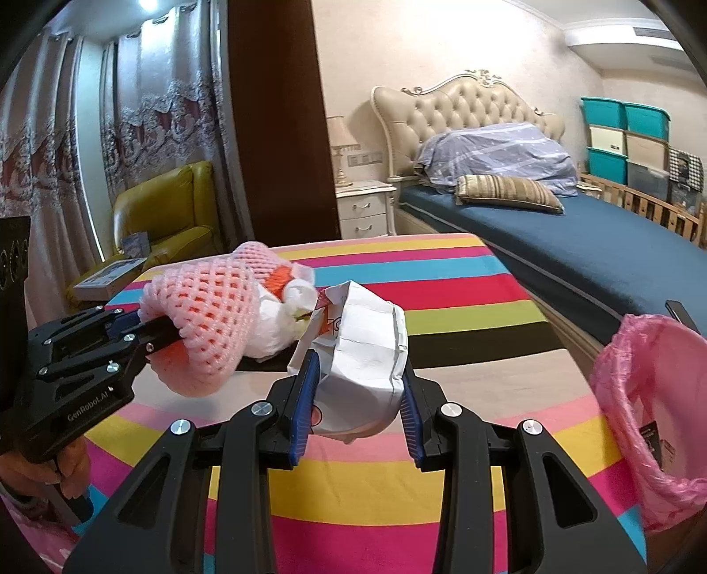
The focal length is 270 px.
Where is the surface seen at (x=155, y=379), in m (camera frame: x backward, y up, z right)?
(-0.232, -0.098, -0.225)

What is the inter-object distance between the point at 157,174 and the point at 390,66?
1937mm

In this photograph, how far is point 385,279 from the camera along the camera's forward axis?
0.369m

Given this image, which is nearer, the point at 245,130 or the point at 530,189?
the point at 245,130

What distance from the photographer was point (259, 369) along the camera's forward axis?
241mm

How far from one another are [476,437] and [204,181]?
1844 millimetres

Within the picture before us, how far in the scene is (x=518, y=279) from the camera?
0.874 m

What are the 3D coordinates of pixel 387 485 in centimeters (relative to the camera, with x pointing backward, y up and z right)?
(-13.8, -12.1, 2.0)

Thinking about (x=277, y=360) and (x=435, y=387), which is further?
(x=277, y=360)

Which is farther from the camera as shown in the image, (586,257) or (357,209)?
(357,209)

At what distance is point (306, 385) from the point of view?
0.305 ft

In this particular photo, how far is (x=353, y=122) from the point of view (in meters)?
1.710

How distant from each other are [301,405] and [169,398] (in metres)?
0.221

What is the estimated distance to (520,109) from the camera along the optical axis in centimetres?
171.7

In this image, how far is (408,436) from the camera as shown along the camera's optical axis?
0.079m

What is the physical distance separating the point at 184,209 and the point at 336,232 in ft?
3.774

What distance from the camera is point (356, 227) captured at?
1.693 metres

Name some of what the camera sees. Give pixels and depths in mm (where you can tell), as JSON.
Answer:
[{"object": "yellow armchair", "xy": [163, 212], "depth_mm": 1319}, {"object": "nightstand", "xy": [366, 207], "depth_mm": 1659}, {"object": "pink bag", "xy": [655, 398]}, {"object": "crumpled white paper wrapper", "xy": [366, 349], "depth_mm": 103}]
